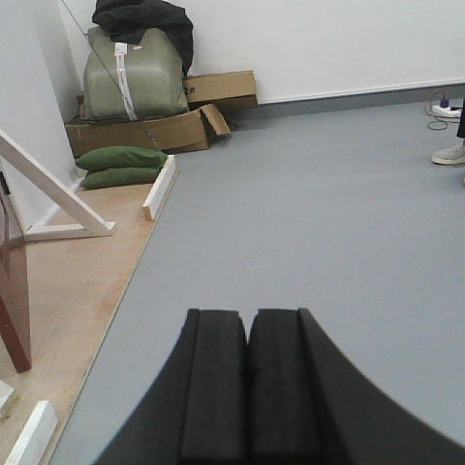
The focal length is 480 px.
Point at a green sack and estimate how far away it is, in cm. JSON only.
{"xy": [117, 155], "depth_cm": 256.0}
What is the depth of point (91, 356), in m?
1.45
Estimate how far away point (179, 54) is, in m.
3.09
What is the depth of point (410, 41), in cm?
320.2
